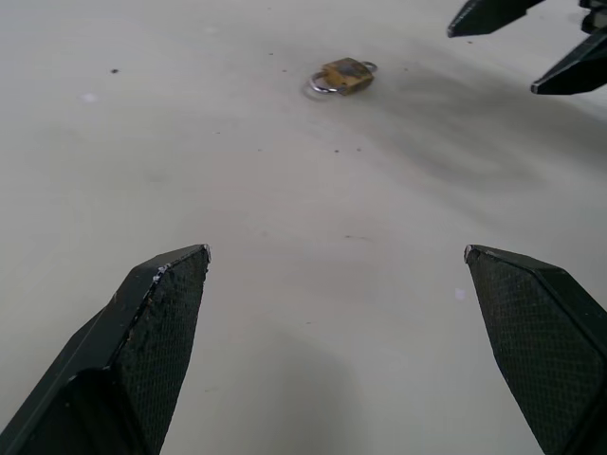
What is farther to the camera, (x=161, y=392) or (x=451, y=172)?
(x=451, y=172)

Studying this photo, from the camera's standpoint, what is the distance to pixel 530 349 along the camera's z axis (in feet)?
0.240

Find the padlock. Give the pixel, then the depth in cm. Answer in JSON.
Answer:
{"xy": [343, 75], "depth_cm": 22.0}

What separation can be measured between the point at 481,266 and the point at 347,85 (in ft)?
0.504

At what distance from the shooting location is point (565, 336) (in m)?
0.064

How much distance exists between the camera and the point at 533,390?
72mm

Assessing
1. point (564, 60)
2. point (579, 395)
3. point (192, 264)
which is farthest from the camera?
point (564, 60)

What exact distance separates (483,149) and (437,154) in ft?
0.100

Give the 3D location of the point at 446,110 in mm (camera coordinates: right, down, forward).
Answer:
(84, -70, 220)

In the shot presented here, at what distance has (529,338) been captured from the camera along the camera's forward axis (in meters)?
0.074

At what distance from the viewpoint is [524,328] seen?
7.6 cm

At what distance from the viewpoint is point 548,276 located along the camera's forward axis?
7.3 cm

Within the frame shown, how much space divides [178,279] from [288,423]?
49mm

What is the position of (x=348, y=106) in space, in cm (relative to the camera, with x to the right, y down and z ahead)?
(2.5, -6.8, 20.8)

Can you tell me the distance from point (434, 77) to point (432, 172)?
87 mm

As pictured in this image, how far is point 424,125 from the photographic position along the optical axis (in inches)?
8.22

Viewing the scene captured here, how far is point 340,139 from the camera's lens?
0.193 metres

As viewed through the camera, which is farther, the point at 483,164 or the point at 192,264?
the point at 483,164
